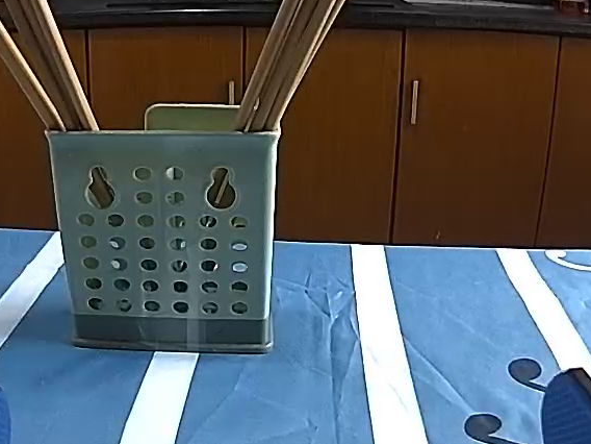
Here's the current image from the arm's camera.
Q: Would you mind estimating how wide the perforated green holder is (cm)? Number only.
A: 12.8
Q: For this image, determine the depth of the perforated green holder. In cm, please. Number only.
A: 36.8
